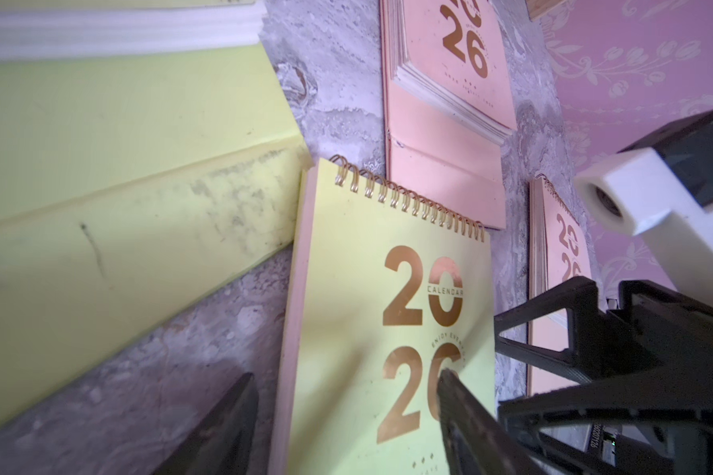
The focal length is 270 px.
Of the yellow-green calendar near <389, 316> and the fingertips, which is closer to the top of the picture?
the yellow-green calendar near <389, 316>
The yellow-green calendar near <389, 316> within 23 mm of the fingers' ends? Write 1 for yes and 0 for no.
0
